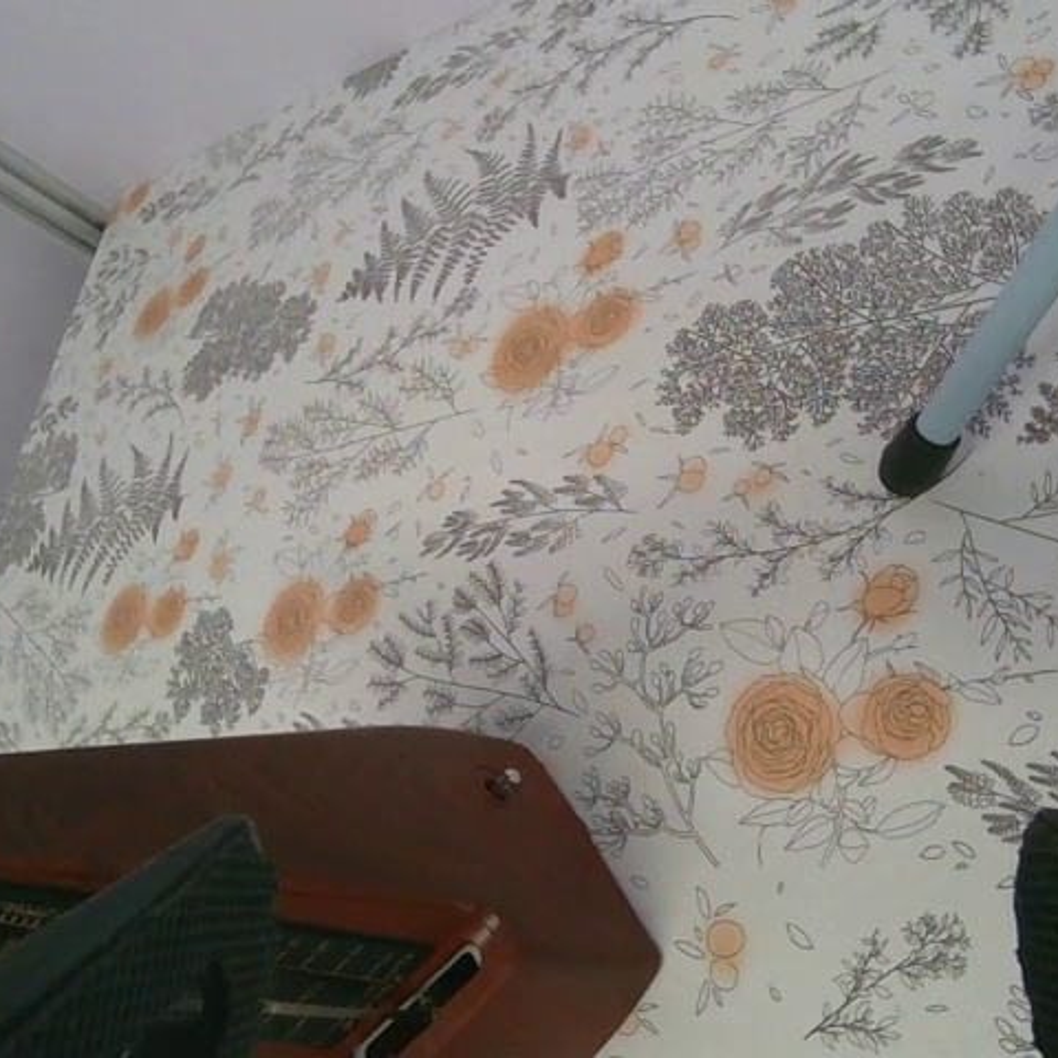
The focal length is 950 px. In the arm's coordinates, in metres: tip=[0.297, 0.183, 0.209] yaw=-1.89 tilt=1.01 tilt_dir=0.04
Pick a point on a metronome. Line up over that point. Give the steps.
Metronome: pixel (461, 937)
Where the gripper would land: (1032, 967)
Offset right in the image ~ -0.132 m
Offset up in the image ~ 0.007 m
Image right, in the arm's axes = (cos(yaw), sin(yaw)) = (cos(-1.89), sin(-1.89)) = (-0.314, -0.949)
Image up, in the arm's axes = (-sin(yaw), cos(yaw)) = (0.949, -0.314)
Move = offset right * image right + offset up * image up = -0.132 * (-0.314, -0.949) + 0.007 * (0.949, -0.314) = (0.048, 0.123) m
Target = tip + move = (0.297, 0.183) + (0.048, 0.123) = (0.345, 0.306) m
Distance to move = sqrt(0.048**2 + 0.123**2) = 0.132 m
Lined up to begin with (within 0.02 m)? 0.132 >= 0.02, so no
